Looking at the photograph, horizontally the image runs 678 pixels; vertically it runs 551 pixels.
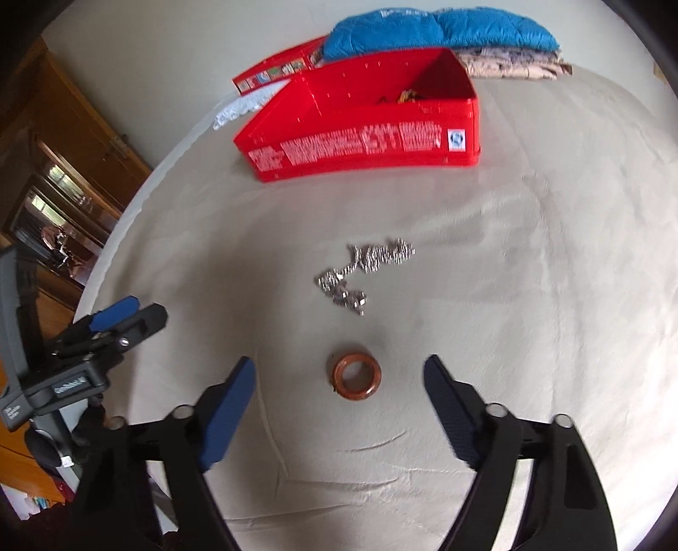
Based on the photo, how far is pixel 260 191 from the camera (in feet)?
0.922

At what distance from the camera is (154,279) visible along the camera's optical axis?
0.290m

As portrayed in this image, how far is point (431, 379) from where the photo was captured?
0.099 metres

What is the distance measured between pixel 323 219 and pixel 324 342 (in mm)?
110

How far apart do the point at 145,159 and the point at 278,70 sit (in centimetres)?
132.9

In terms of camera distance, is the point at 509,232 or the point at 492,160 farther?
the point at 492,160

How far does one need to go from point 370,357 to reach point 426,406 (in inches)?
1.73

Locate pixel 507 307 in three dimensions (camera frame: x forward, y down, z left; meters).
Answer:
(0.138, 0.012, -0.106)

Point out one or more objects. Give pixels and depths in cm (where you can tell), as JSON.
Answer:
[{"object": "beige bed sheet", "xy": [529, 296], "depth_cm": 13.5}, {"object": "open red tin", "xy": [360, 143], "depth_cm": 21.0}, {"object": "brown ring", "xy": [357, 377]}, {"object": "silver chain", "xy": [372, 258]}]

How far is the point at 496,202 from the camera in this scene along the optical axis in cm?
17.2

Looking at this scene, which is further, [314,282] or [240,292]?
[240,292]

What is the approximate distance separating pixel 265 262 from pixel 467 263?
6.47 inches

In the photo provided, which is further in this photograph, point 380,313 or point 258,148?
point 258,148

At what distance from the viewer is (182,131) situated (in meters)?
0.937

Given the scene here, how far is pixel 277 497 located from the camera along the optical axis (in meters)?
0.129

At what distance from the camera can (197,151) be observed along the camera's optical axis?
480 mm

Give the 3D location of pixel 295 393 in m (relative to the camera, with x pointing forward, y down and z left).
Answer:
(0.160, 0.069, 0.029)

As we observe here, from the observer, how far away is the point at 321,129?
20.4cm
